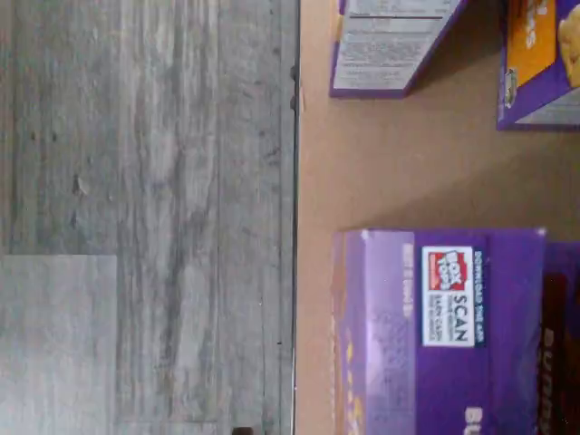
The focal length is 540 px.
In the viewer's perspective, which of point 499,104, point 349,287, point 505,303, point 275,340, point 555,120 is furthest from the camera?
point 275,340

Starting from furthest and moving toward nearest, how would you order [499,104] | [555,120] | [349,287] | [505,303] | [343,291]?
[499,104] > [555,120] > [343,291] > [349,287] > [505,303]

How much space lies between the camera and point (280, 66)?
41.4 cm

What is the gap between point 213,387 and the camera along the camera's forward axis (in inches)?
16.17

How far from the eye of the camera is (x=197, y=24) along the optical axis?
1.363 ft

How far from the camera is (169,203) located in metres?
0.414

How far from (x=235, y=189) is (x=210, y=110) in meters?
0.063

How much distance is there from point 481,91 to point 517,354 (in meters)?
0.241

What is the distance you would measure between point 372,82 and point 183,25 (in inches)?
7.18

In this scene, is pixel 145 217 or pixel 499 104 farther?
pixel 145 217

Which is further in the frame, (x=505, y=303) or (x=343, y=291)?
(x=343, y=291)

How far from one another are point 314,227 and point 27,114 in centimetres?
24.3

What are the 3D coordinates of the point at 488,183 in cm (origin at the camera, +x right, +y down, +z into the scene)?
(11.8, -2.7, 33.9)

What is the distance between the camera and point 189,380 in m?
0.411

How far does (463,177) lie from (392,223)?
52mm

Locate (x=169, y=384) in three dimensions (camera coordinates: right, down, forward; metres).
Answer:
(-0.097, 0.118, 0.411)

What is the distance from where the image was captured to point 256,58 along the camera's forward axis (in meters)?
0.415

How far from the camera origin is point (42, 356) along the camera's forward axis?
1.356ft

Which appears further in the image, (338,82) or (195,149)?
(195,149)

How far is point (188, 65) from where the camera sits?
41.5 centimetres

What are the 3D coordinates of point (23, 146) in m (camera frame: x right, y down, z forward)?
(-0.208, -0.061, 0.416)

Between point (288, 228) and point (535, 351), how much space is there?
283 mm

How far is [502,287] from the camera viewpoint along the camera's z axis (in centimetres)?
13.7
